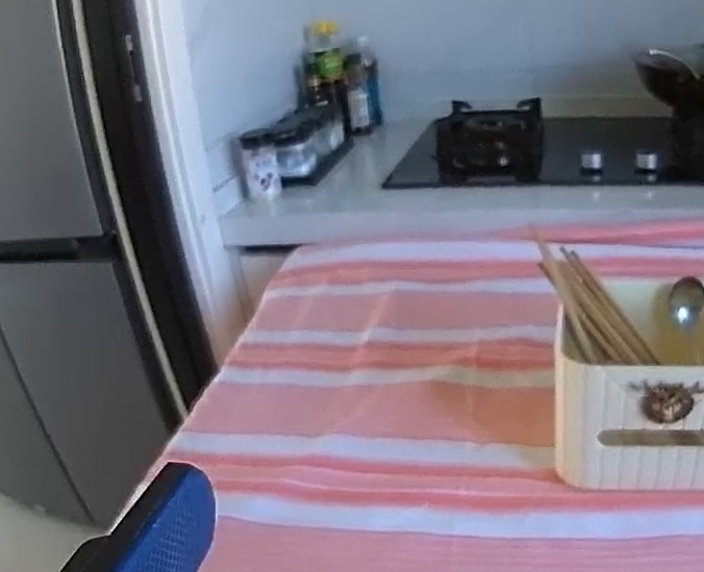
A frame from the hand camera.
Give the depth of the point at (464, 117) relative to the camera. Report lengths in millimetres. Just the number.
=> 1145
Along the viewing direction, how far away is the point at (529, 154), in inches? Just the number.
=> 41.2
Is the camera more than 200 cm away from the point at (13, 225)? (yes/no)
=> No
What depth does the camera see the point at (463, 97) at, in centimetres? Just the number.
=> 136.1
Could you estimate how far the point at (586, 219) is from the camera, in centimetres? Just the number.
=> 81.4
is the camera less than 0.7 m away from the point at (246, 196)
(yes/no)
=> No
